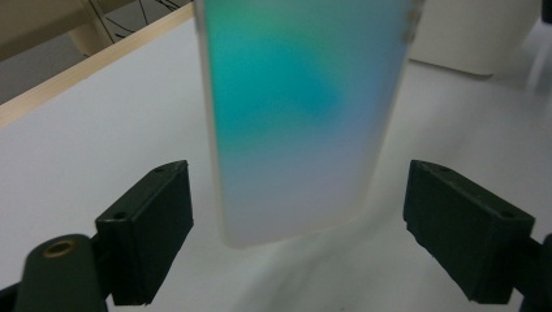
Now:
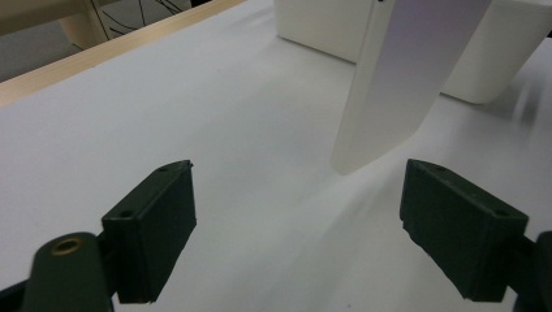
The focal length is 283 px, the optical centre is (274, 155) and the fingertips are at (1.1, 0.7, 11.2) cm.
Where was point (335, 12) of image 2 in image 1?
out of view
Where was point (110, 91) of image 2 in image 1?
[104, 99]
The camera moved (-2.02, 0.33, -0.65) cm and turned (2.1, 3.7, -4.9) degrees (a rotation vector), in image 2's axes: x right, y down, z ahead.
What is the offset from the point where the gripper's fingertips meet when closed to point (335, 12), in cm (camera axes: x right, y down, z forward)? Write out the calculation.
Match in image 1: out of view, so can't triangulate
Depth ~ 29.7 cm
Right of the camera ~ 6.4 cm
Down from the camera ~ -15.2 cm
Offset = (right, down, depth) - fingertips = (6.4, -15.2, 29.7) - (1.1, 0.7, 11.2) = (5.3, -15.9, 18.5) cm
Between the fingers? no
